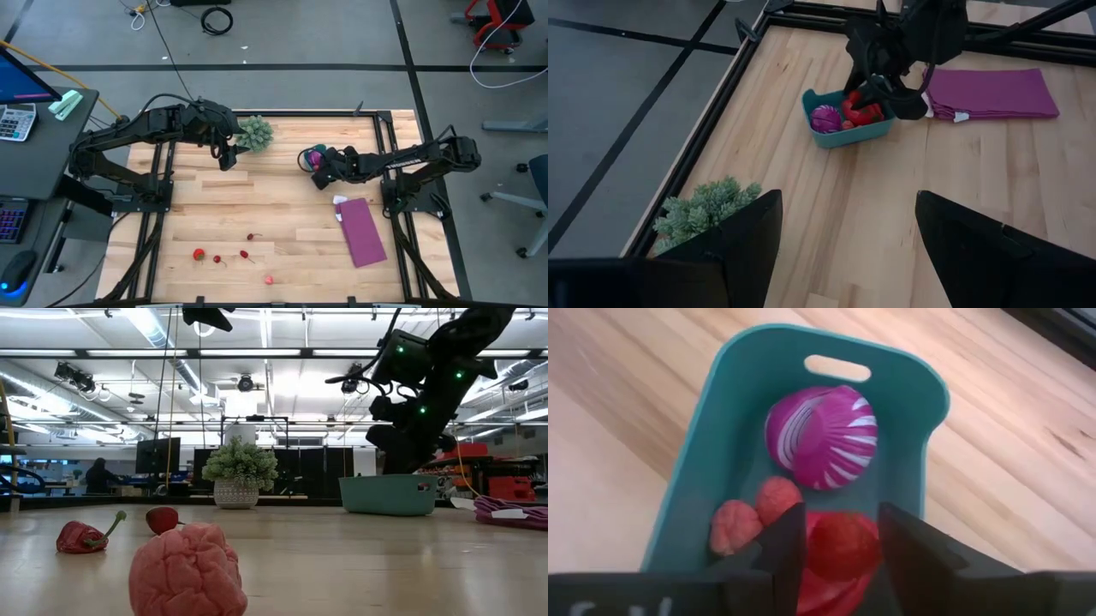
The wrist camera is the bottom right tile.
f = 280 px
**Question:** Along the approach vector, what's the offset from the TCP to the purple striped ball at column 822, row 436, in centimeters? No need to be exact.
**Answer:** 3 centimeters

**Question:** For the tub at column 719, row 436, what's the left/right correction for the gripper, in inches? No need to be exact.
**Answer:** Left 2 inches

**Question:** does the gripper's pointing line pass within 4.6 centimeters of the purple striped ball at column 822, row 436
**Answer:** Yes

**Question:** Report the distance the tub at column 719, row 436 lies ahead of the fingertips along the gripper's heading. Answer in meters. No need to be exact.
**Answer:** 0.03 meters

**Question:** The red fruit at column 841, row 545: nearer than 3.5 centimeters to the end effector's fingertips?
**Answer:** Yes

